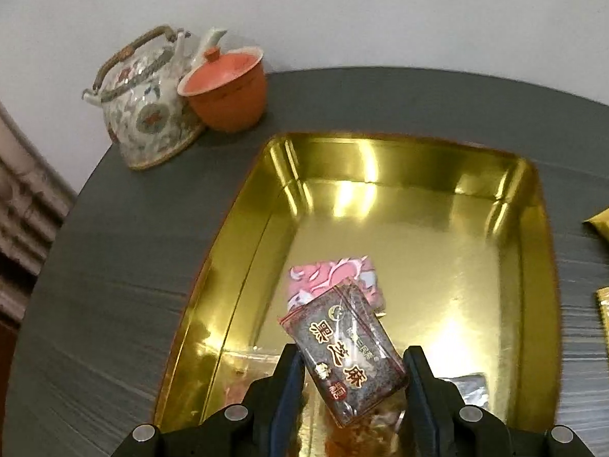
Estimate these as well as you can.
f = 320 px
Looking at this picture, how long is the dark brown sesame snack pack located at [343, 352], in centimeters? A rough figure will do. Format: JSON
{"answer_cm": 4}
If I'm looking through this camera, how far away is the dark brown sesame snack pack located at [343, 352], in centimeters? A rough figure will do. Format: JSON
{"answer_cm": 11}
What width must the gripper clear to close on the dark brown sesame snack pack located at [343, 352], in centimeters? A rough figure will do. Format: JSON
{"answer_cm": 3}
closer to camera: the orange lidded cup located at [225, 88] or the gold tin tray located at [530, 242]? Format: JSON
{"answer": "gold tin tray"}
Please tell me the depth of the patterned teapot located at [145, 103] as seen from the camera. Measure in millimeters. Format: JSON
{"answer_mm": 231}
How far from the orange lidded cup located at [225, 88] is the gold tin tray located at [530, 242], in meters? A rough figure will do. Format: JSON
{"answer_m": 0.27}
